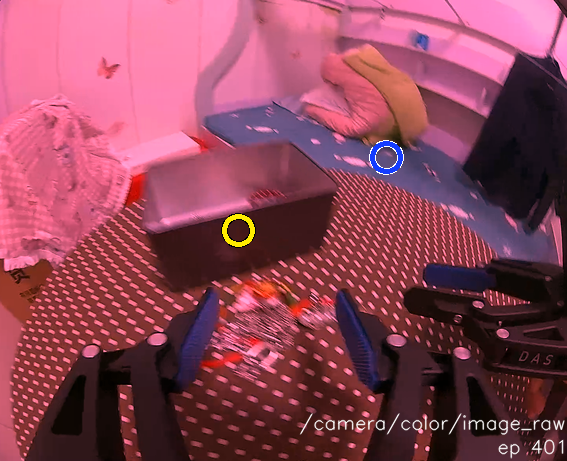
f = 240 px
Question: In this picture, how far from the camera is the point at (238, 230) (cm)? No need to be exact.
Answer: 16 cm

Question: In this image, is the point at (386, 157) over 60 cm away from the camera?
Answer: yes

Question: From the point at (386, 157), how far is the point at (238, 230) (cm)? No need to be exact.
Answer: 112 cm

